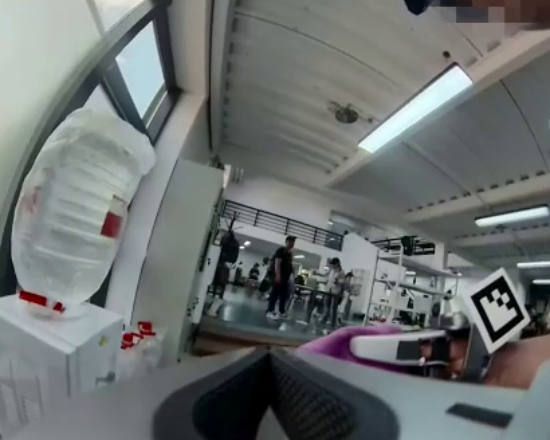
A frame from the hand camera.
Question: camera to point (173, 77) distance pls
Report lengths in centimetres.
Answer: 164 cm

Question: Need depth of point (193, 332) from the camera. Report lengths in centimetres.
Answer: 217 cm

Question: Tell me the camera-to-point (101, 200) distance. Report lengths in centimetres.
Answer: 36 cm

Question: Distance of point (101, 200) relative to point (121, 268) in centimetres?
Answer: 132 cm

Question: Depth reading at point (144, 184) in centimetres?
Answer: 152 cm

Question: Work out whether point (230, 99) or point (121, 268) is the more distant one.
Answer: point (230, 99)

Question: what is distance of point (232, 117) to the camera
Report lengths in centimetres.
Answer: 256 cm

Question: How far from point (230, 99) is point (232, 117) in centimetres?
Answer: 31 cm

